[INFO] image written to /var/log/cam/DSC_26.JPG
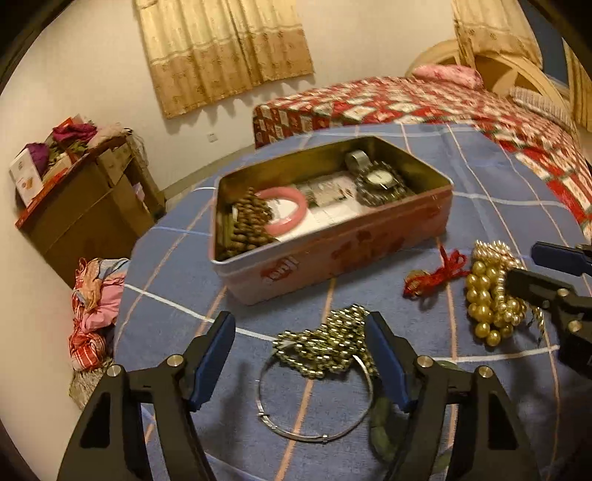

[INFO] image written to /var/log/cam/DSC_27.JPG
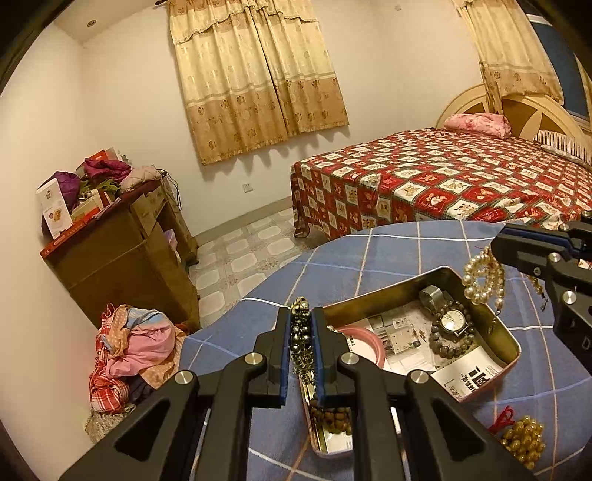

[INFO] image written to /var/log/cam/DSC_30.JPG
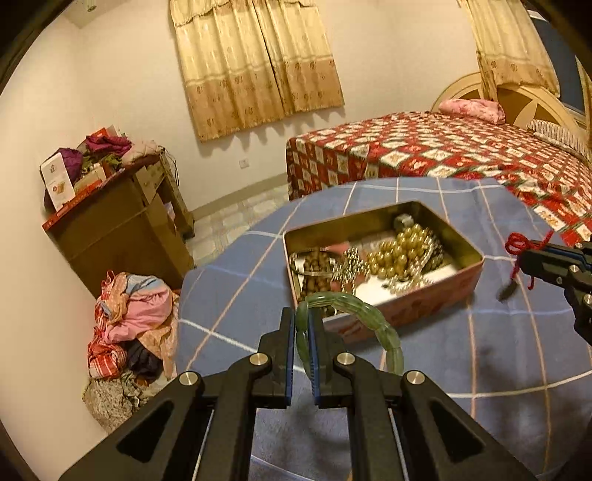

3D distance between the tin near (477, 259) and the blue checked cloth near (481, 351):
0.097 metres
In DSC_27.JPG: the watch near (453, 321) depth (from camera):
0.201 metres
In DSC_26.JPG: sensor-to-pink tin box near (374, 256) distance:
0.170 metres
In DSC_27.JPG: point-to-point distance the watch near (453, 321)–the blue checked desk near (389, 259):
0.153 metres
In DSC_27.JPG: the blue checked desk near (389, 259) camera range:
0.339 metres
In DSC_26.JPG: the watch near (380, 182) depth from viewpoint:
0.235 metres
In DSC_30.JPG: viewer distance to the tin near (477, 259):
0.186 metres
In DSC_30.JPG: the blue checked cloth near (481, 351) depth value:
0.141 metres
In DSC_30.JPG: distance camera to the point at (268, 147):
2.155 metres
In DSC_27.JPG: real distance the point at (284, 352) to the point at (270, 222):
2.090 metres
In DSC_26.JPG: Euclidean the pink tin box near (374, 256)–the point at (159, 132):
2.195 metres
